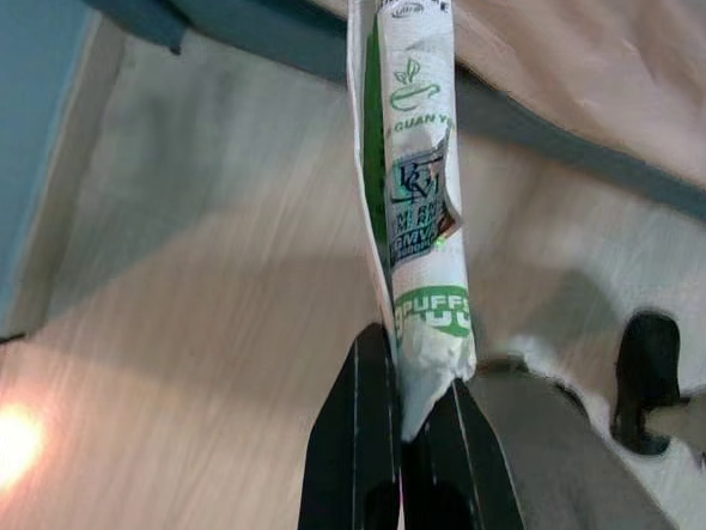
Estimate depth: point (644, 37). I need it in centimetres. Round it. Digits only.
27
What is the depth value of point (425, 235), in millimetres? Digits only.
90
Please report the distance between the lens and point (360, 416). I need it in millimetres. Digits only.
73
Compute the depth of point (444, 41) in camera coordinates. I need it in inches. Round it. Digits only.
5
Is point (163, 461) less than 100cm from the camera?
yes
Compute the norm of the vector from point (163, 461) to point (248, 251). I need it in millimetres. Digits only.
344
